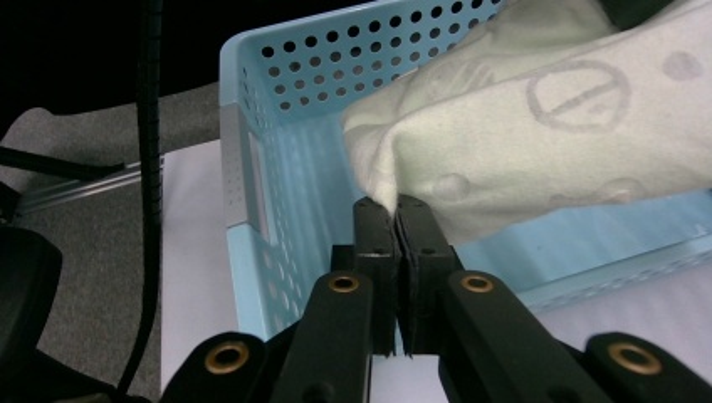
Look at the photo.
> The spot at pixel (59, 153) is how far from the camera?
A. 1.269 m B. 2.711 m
A
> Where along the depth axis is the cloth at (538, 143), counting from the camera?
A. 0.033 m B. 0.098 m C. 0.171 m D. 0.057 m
B
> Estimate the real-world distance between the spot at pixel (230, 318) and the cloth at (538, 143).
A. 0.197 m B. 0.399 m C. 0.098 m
A
